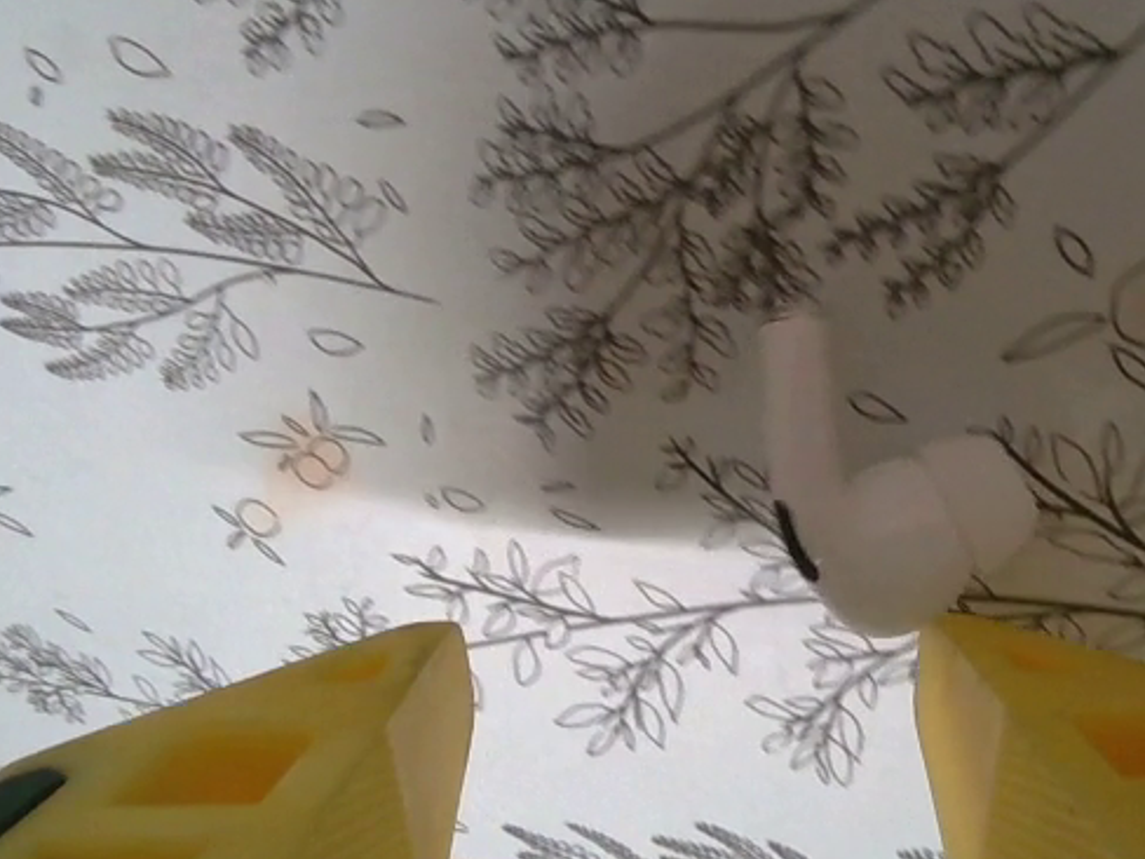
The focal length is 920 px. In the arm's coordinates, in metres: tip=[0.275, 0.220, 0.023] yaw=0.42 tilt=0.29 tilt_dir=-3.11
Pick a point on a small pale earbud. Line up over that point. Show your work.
Small pale earbud: pixel (892, 540)
Where the gripper would land: (721, 591)
Offset right in the image ≈ 0.019 m
Offset up in the image ≈ 0.012 m
Image right, in the arm's axes = (cos(yaw), sin(yaw)) = (cos(0.42), sin(0.42)) = (0.913, 0.408)
Image up, in the arm's axes = (-sin(yaw), cos(yaw)) = (-0.408, 0.913)
Move = offset right · image right + offset up · image up = 0.019 · (0.913, 0.408) + 0.012 · (-0.408, 0.913) = (0.012, 0.019) m
New position = tip + move = (0.275, 0.220) + (0.012, 0.019) = (0.287, 0.239) m
Length of the move = √(0.012² + 0.019²) = 0.022 m
Lined up to begin with (within 0.02 m)? 0.022 ≥ 0.02, so no
